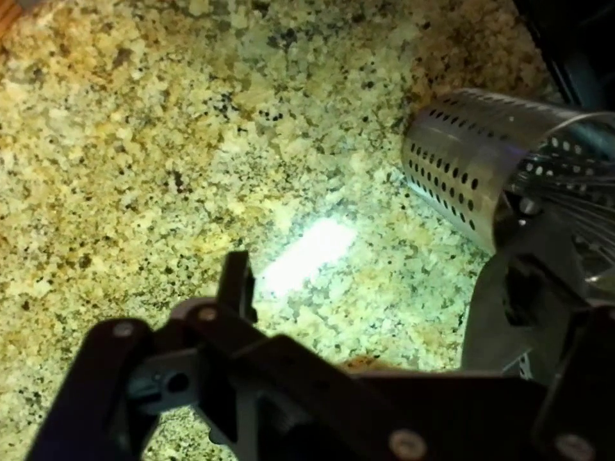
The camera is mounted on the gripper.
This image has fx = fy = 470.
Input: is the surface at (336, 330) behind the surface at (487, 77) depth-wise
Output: Yes
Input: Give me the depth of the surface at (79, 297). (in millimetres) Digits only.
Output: 473
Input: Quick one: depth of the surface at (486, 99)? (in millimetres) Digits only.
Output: 374
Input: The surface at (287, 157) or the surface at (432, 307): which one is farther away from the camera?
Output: surface at (432, 307)
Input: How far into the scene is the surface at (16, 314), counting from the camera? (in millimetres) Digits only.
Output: 469
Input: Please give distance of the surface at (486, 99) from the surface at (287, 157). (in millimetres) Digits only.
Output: 180
